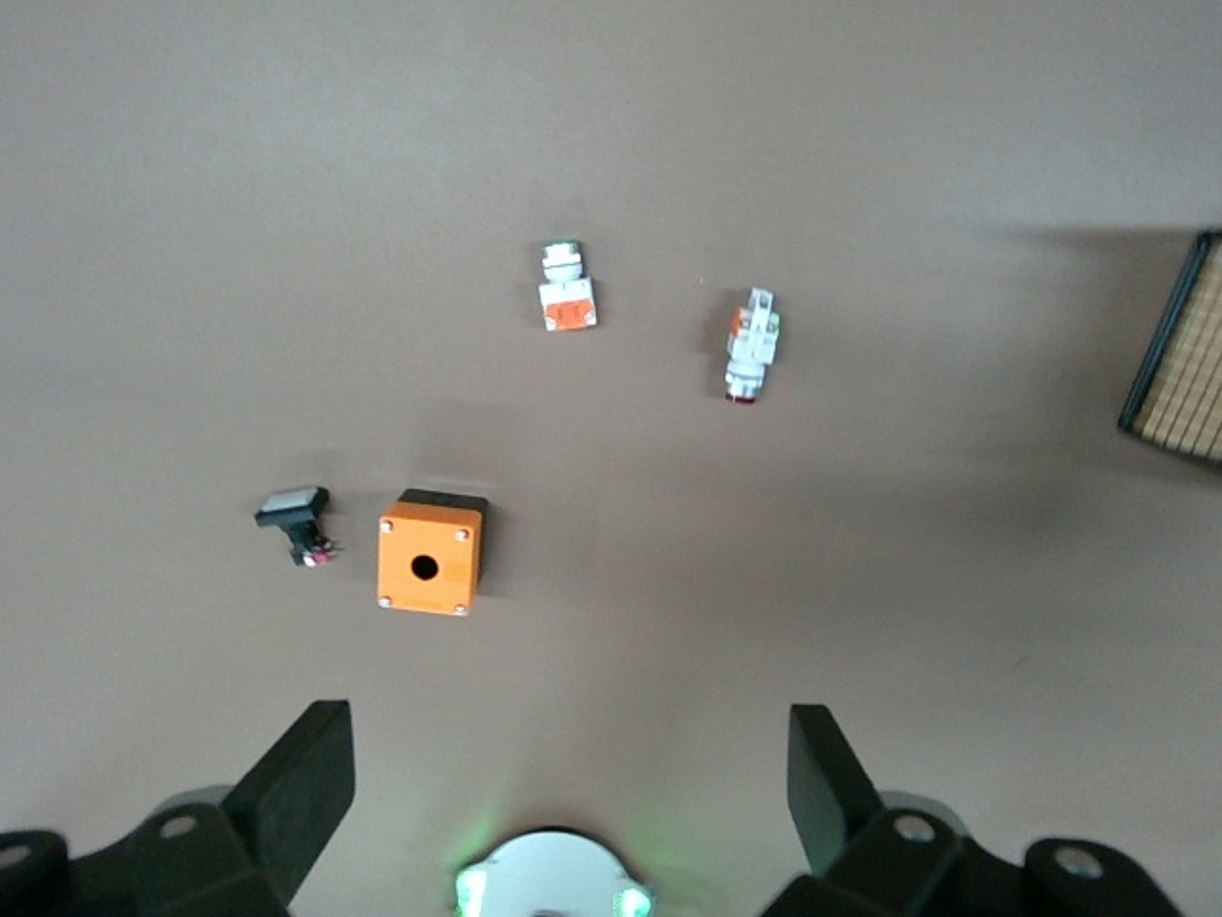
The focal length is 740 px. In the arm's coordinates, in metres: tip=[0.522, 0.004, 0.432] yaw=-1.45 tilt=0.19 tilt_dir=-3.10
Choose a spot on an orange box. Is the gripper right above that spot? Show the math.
Orange box: at (430, 533)
Where the gripper would land: (612, 394)
Offset right in the image ≈ -0.138 m
Offset up in the image ≈ -0.095 m
Image right, in the arm's axes = (cos(yaw), sin(yaw)) = (cos(-1.45), sin(-1.45)) = (0.121, -0.993)
Image up, in the arm's axes = (-sin(yaw), cos(yaw)) = (0.993, 0.121)
Move = offset right · image right + offset up · image up = -0.138 · (0.121, -0.993) + (-0.095) · (0.993, 0.121) = (-0.111, 0.126) m
New position = tip + move = (0.522, 0.004) + (-0.111, 0.126) = (0.411, 0.130) m
Distance to move = √((-0.111)² + 0.126²) = 0.168 m
Lined up (within 0.02 m)? 0.168 ≥ 0.02, so no
